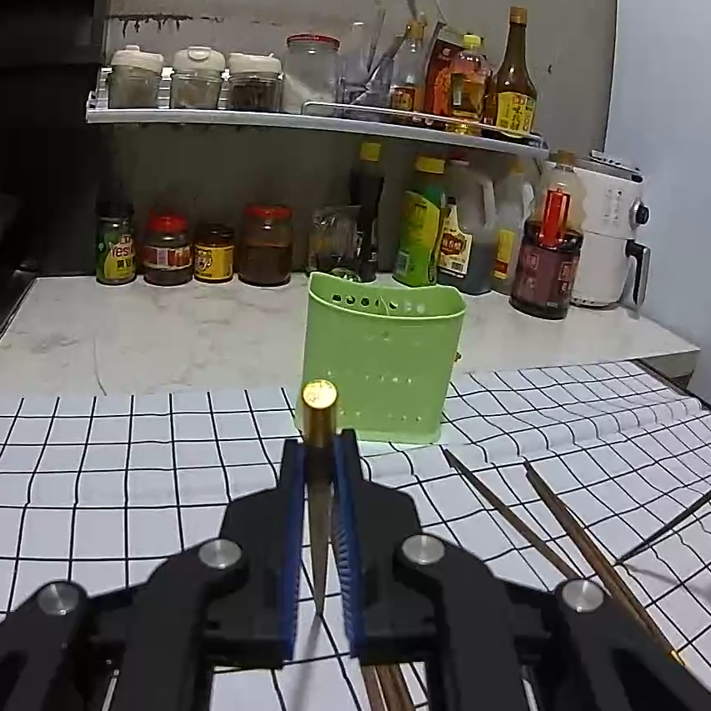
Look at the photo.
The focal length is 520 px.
Would the green utensil holder make it through a 0.3 metres-wide passage? Reply YES or NO.
=> YES
Please tell me the depth of the green utensil holder as seen from the camera. [m] Reply in plain English.
=> Maybe 0.435 metres.
What's the z-distance of the stick near (553, 556) from the camera, in m? Reply in plain English.
=> 0.330 metres.
